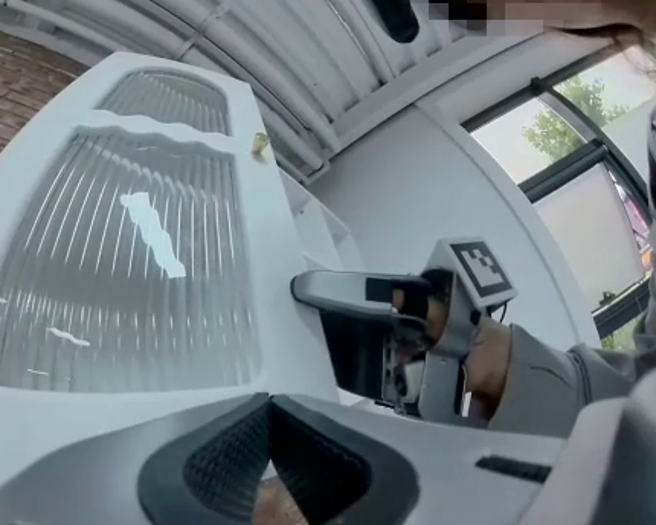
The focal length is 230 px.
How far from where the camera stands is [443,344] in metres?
0.162

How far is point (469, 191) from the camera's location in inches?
46.92

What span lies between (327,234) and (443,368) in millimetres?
621

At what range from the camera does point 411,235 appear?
1283mm

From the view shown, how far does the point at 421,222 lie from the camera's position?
1.277 m

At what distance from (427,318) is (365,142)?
5.754ft

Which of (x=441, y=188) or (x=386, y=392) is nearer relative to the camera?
(x=386, y=392)

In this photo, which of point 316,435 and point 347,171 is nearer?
point 316,435

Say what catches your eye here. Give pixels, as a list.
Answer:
- ribbed glass pane (119,264)

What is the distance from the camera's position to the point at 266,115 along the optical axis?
3.498 feet

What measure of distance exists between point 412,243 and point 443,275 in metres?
1.153

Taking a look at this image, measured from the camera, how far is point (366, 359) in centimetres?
20.3

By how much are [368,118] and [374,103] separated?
0.138 meters

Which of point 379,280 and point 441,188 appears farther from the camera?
point 441,188

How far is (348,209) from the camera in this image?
1550 millimetres

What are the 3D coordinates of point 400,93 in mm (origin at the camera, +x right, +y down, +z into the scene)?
(540, -1145, 1443)

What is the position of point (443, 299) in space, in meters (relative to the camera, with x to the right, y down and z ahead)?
(0.092, 0.028, 0.179)

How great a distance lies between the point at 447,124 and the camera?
4.406ft
